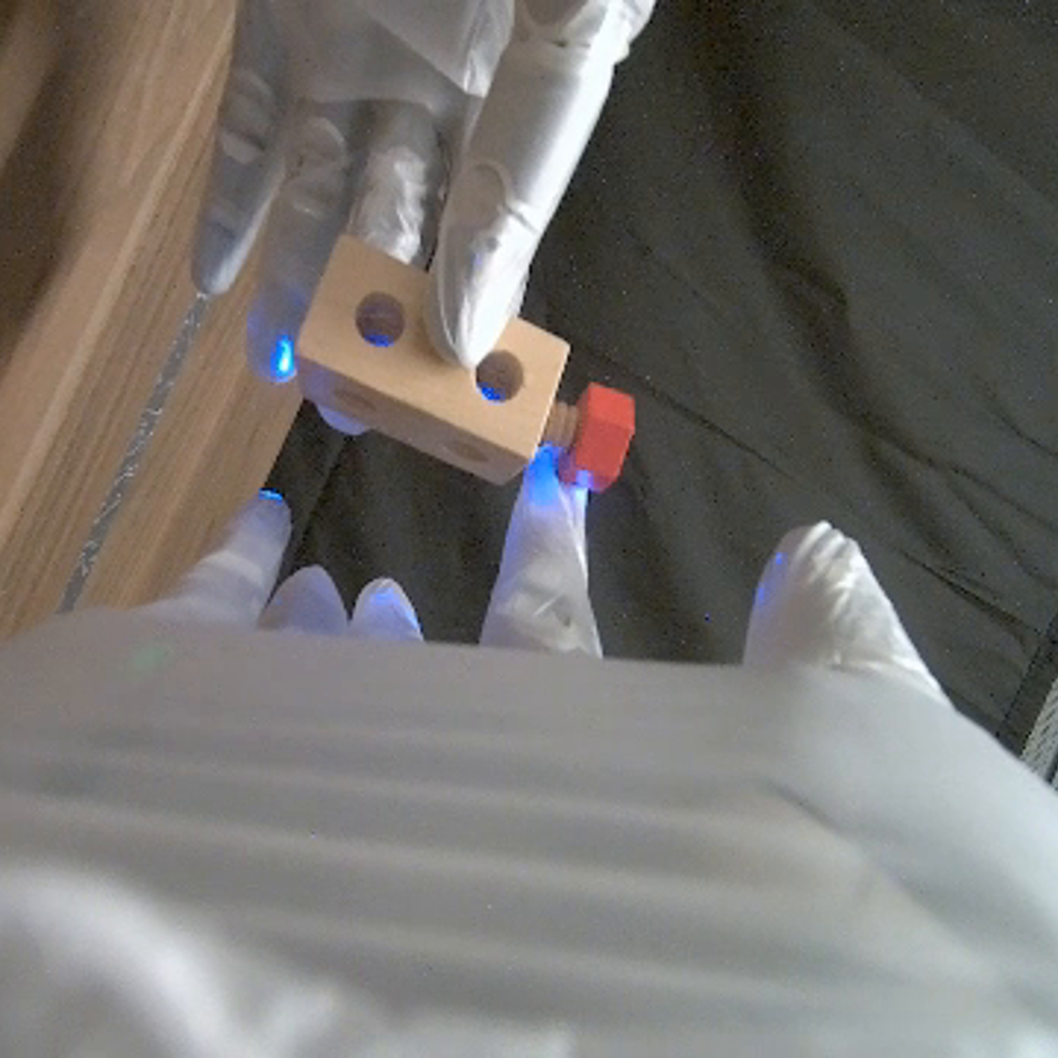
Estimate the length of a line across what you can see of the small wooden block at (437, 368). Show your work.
Actual size: about 6.0 cm
Edges: (313, 311), (546, 418)
Size in the image = sqrt((546 - 313)^2 + (418 - 311)^2) = 256 px
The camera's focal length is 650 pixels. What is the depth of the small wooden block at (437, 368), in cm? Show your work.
Distance = focal length * actual size / size in the image = 650 * 6.0 / 256 = 15.2 cm
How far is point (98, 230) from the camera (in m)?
0.265
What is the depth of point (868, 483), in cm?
69.0
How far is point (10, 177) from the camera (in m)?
0.214
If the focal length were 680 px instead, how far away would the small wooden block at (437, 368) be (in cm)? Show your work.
Distance = focal length * actual size / size in the image = 680 * 6.0 / 256 = 15.9 cm
